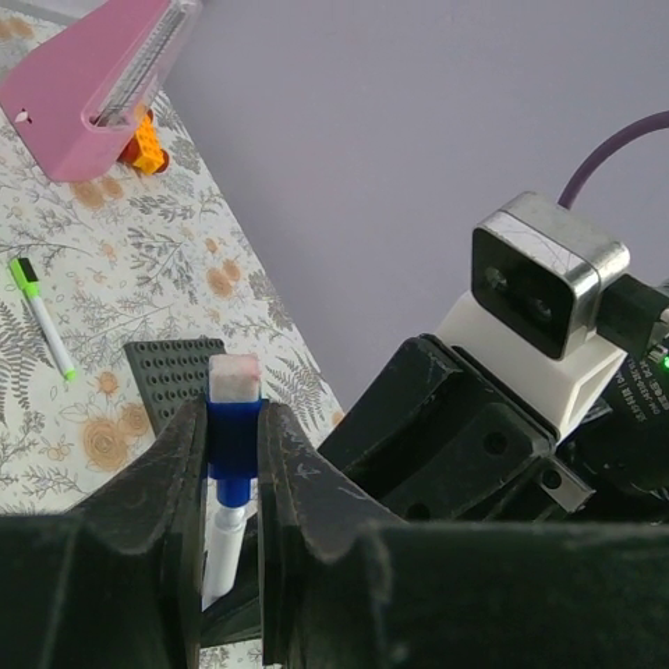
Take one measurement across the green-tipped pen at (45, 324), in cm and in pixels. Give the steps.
Real size ≈ 10.6 cm
Opposite edges: (17, 258), (69, 380)
Apparent size = √((69 - 17)² + (380 - 258)²) = 133 px
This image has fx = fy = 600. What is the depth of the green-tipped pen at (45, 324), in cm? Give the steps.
Distance = focal length × real size / apparent size = 600 × 10.6 / 133 = 47.8 cm
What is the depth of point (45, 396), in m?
0.453
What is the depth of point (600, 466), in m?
0.241
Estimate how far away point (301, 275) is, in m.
0.825
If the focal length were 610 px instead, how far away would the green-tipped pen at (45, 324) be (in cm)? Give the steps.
Distance = focal length × real size / apparent size = 610 × 10.6 / 133 = 48.6 cm
